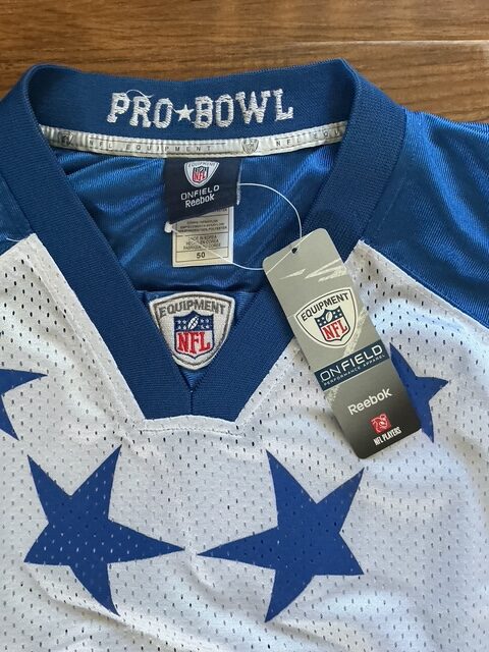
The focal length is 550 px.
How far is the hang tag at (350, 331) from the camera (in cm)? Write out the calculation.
Endpoints: (291, 243), (390, 444)
True size: about 14.6 cm
Apparent size = sqrt((390 - 291)^2 + (444 - 243)^2) = 224 px
Depth = focal length * true size / apparent size = 550 * 14.6 / 224 = 35.8 cm
